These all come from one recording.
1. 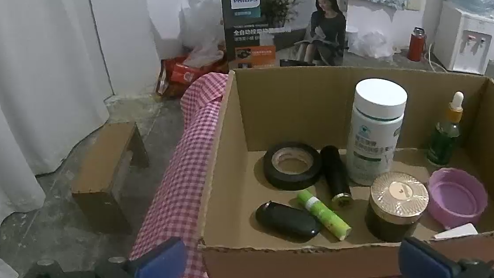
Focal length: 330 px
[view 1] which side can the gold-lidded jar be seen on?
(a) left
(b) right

(b)

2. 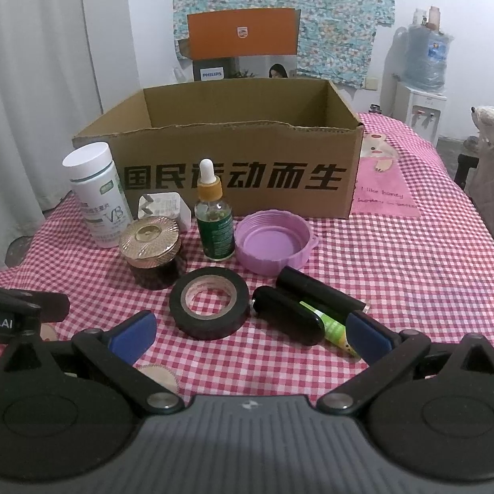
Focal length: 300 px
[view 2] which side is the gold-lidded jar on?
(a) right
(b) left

(b)

